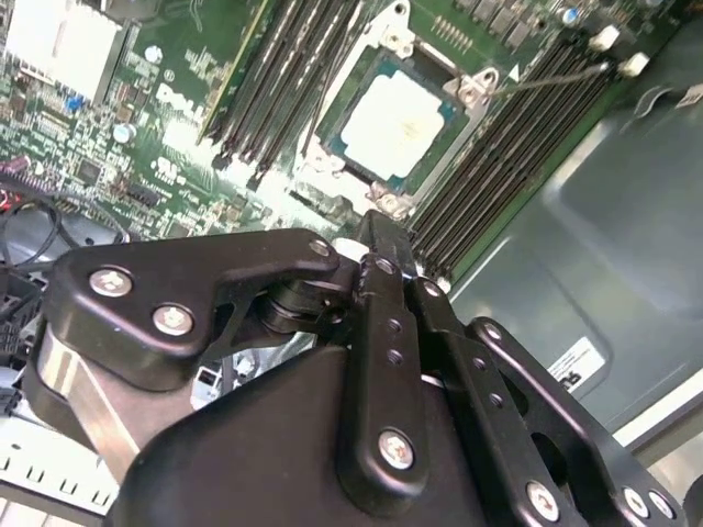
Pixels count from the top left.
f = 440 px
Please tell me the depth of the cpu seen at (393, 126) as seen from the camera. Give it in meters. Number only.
0.228
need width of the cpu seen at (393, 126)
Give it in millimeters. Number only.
45
